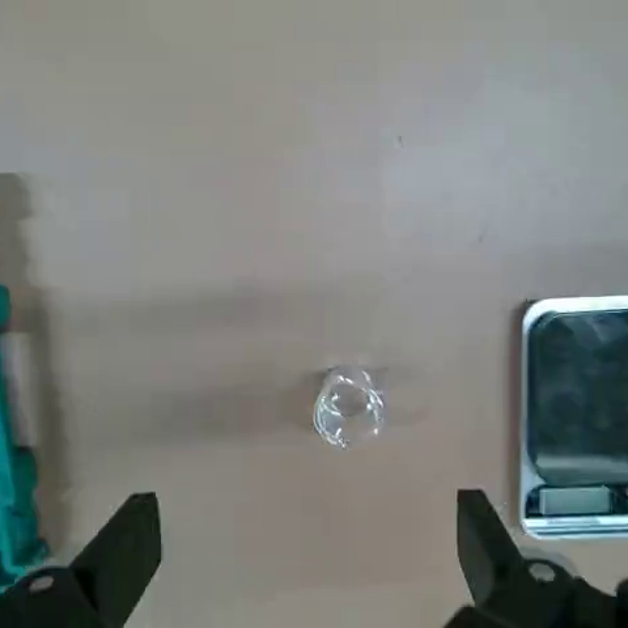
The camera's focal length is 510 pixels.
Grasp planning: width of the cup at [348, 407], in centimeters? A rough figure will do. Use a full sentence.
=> For the cup at [348, 407], the width is 6 centimeters.
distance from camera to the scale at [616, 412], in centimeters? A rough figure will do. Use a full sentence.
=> Looking through the camera, the scale at [616, 412] is about 39 centimeters away.
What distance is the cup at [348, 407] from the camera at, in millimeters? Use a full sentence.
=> The camera sees the cup at [348, 407] at a depth of 419 millimeters.
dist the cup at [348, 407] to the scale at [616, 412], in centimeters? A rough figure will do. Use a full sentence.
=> Between the cup at [348, 407] and the scale at [616, 412], the distance is 21 centimeters.
